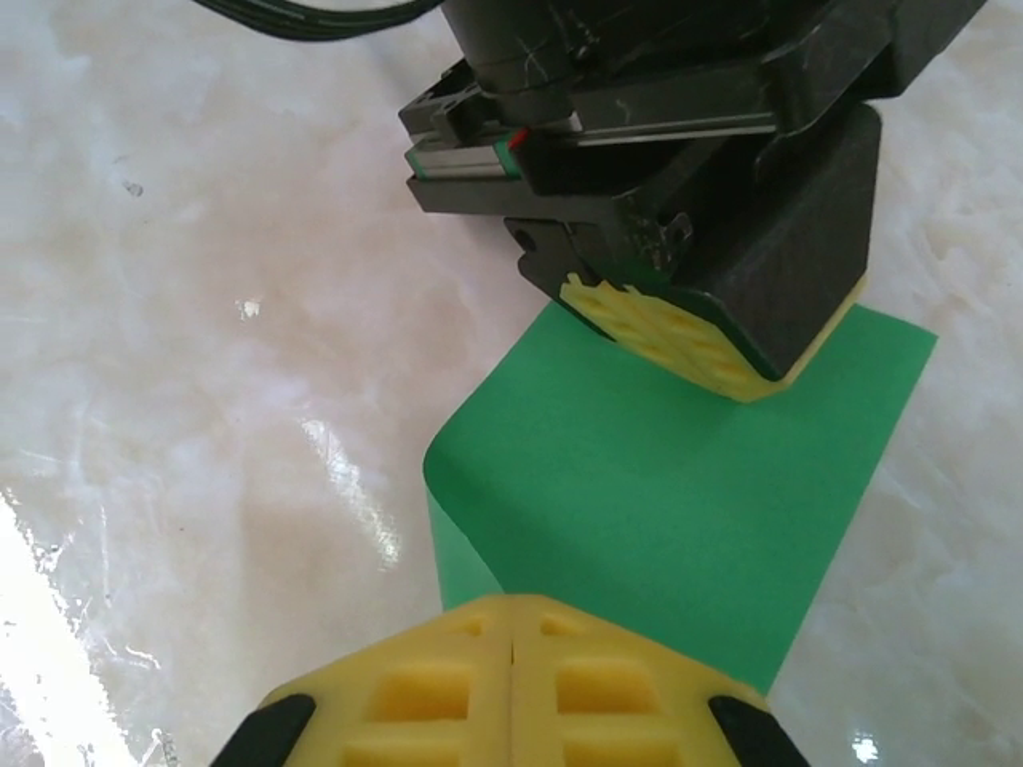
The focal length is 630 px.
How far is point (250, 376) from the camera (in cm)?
15.5
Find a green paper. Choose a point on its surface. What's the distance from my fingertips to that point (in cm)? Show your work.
Where the fingertips would meet: at (516, 627), depth ≈ 9.3 cm
Green paper: at (601, 486), depth ≈ 15.8 cm
Forward = object depth - fingertip depth = 15.8 - 9.3 = 6.5 cm
Right of the fingertips ≈ 2.2 cm
Down from the fingertips ≈ -1.1 cm
Total distance = sqrt(forward^2 + right^2 + down^2) = sqrt(6.5^2 + 2.2^2 + (-1.1)^2) = 6.9 cm
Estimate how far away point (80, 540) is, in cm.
13.9
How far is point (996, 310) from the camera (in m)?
0.194
